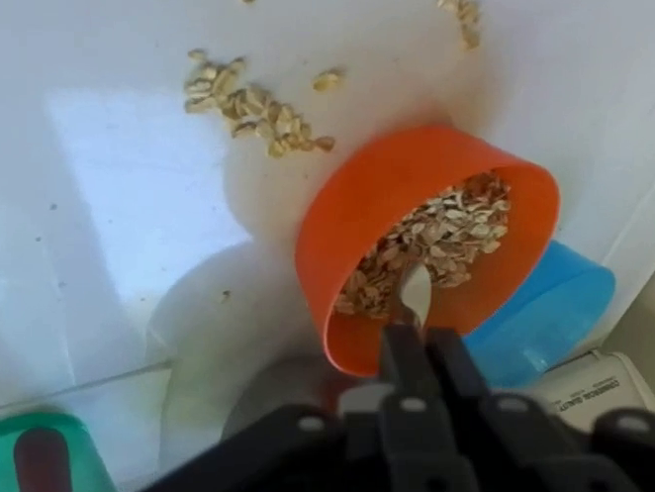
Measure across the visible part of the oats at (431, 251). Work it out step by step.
Physical size ≈ 9.0 cm
Edges: (344, 314), (509, 196)
Size in the image = √((509 − 344)² + (314 − 196)²) = 203 px
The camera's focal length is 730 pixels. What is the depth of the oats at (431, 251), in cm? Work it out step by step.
Distance = focal length × physical size / size in the image = 730 × 9.0 / 203 = 32.4 cm
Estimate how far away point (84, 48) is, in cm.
20.8
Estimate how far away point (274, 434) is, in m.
0.116
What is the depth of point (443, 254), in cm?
33.7
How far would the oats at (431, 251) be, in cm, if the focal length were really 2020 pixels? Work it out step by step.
Distance = focal length × physical size / size in the image = 2020 × 9.0 / 203 = 89.6 cm
